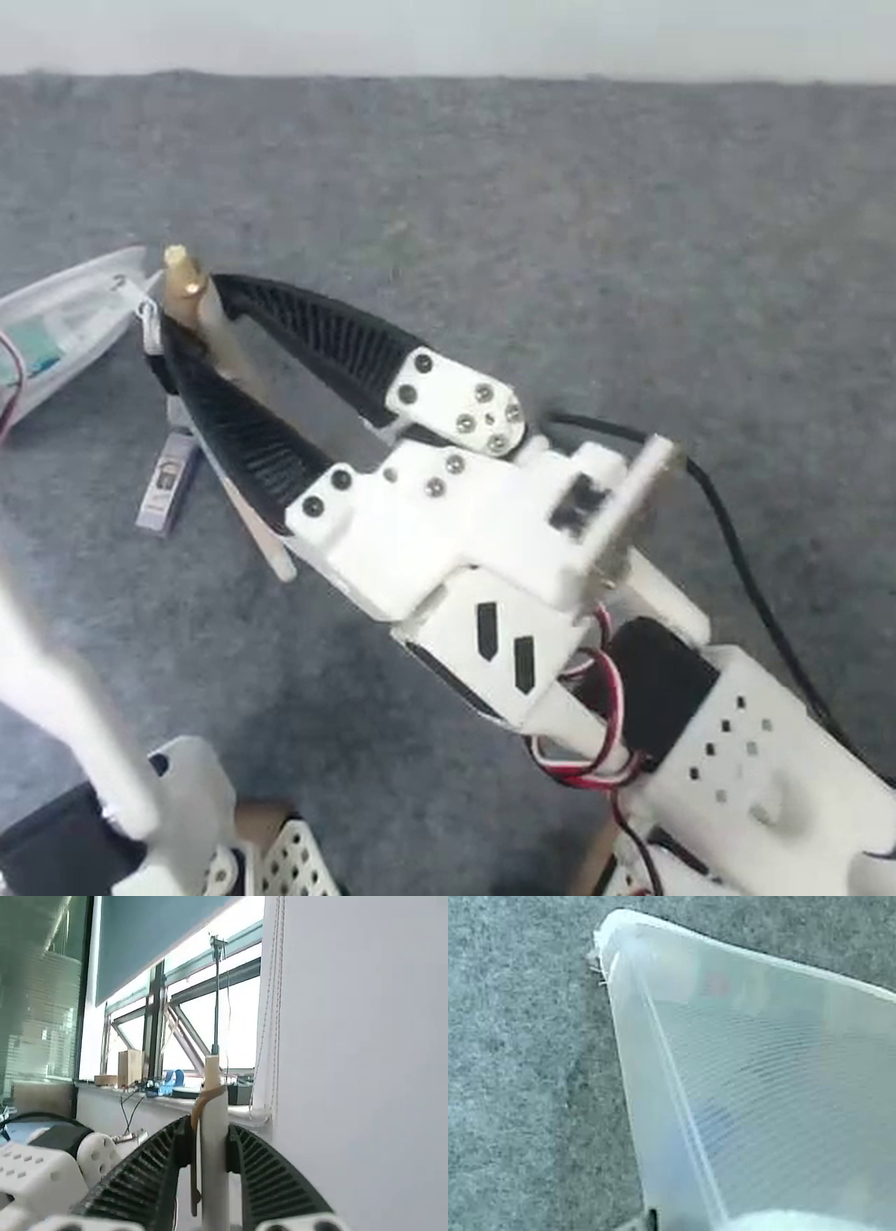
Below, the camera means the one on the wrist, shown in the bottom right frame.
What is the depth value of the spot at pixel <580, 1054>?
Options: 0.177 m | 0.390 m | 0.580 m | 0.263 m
0.263 m

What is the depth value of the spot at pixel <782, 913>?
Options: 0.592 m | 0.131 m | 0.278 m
0.278 m

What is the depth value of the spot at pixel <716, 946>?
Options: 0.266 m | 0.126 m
0.266 m

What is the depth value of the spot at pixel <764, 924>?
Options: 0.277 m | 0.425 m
0.277 m

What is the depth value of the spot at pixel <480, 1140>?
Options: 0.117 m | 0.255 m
0.255 m

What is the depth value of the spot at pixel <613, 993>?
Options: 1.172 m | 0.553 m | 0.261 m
0.261 m

